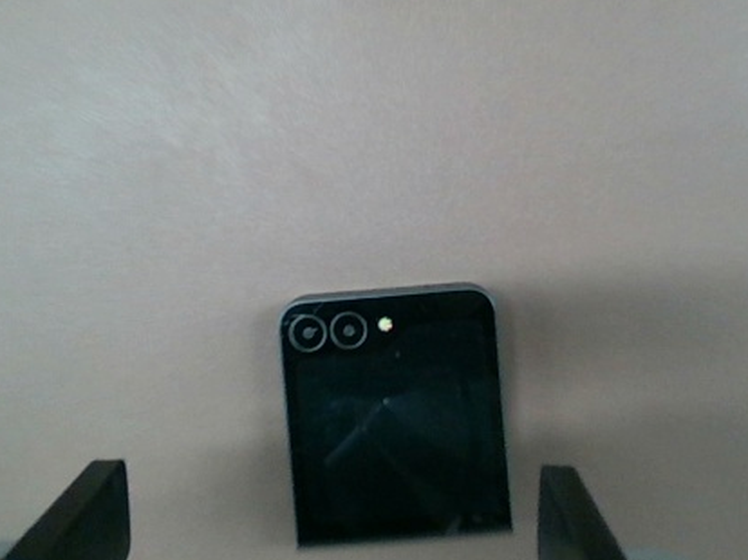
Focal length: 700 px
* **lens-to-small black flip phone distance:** 23.0 centimetres
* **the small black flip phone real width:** 7.0 centimetres
